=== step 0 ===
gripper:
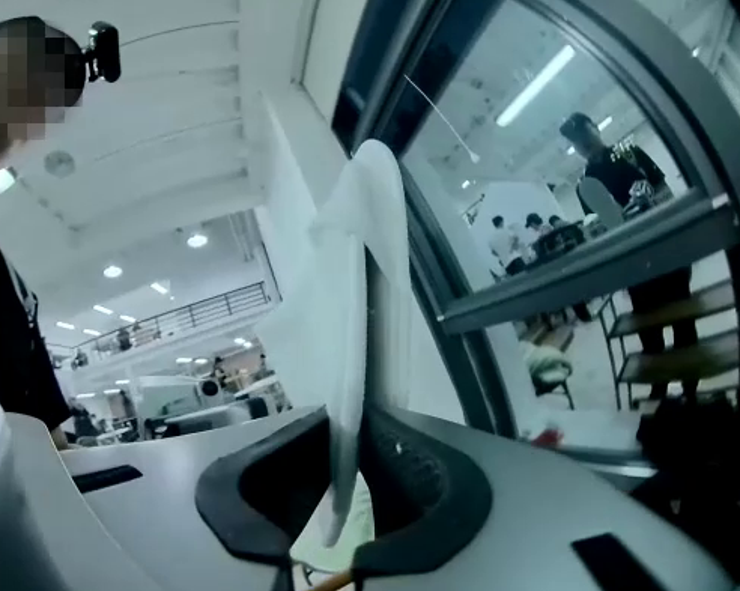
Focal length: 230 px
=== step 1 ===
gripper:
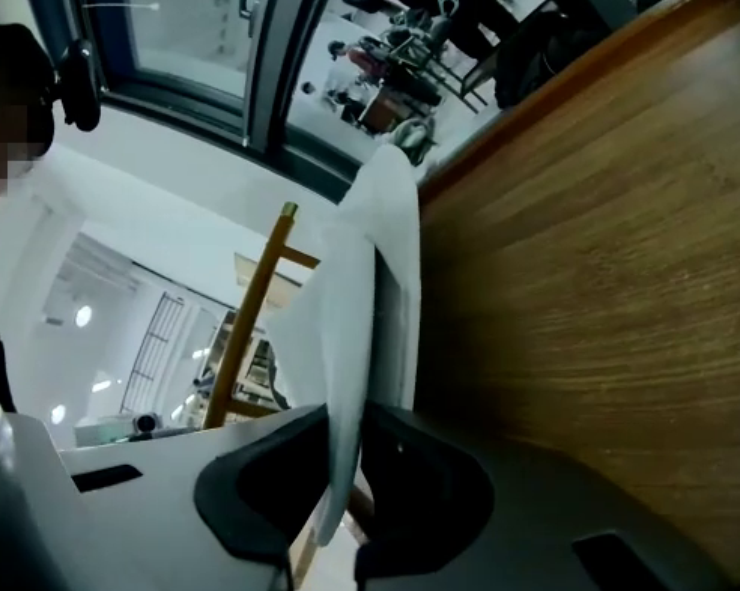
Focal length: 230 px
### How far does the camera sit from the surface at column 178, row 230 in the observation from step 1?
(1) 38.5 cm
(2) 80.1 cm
2

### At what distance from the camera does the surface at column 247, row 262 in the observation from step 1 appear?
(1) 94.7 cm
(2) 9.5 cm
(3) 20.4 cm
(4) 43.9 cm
1

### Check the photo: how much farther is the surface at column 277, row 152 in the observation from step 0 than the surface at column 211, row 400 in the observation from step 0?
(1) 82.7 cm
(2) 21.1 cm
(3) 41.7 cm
1

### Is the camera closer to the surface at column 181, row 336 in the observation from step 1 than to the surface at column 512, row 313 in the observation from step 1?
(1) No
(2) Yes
1

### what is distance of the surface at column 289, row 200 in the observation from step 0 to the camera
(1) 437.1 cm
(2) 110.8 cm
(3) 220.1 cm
2

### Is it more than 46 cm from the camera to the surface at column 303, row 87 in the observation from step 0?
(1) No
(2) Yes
2

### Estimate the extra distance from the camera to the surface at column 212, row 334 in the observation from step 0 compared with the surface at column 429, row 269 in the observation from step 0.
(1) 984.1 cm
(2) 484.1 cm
2

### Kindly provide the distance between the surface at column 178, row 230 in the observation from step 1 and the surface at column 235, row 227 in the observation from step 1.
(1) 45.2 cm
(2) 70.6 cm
1

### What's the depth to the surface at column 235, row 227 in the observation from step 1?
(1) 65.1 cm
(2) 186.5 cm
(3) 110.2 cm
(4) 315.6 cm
1

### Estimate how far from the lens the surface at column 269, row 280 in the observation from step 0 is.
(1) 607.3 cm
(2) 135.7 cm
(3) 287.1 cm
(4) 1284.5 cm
1

